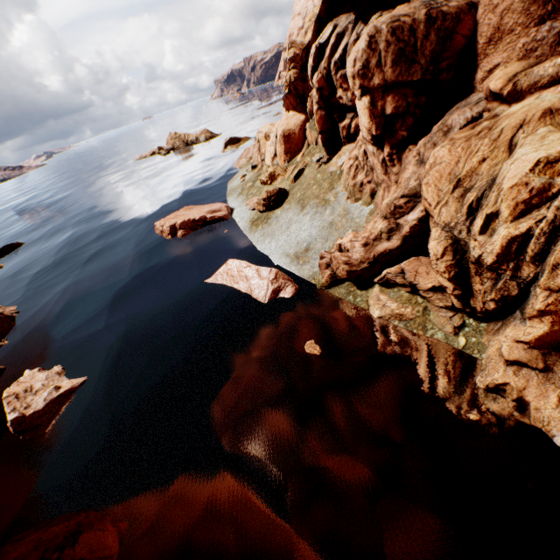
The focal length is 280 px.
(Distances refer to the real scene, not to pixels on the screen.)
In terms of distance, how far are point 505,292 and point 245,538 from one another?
5947mm

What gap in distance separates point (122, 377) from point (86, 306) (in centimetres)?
608

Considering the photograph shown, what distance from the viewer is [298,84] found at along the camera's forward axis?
17.1 m

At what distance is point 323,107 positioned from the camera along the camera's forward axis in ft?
35.6

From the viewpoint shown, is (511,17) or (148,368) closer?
(511,17)

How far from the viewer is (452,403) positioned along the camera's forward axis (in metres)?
5.42

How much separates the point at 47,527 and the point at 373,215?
34.9 feet

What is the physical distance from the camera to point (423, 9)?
5594 millimetres

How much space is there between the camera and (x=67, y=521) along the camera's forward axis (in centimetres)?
550

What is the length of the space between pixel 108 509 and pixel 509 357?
8.18 meters

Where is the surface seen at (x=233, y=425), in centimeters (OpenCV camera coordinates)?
(-105, 328, 630)

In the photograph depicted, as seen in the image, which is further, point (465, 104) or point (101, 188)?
point (101, 188)

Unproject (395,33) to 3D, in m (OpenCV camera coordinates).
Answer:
(2.40, -5.10, 5.79)

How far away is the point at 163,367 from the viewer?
8289 mm

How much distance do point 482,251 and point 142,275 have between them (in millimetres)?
13452

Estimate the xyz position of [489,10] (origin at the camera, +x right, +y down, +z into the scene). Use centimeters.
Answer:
(393, -506, 525)

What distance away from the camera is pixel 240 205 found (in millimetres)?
16672

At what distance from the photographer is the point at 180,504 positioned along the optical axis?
17.6 feet

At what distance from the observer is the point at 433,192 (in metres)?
5.37

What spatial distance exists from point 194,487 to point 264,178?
1387 centimetres

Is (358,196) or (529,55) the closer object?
(529,55)

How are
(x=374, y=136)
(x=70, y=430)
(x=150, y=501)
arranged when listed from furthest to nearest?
(x=70, y=430), (x=374, y=136), (x=150, y=501)

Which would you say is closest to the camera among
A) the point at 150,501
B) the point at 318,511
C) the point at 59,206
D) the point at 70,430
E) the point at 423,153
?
the point at 318,511
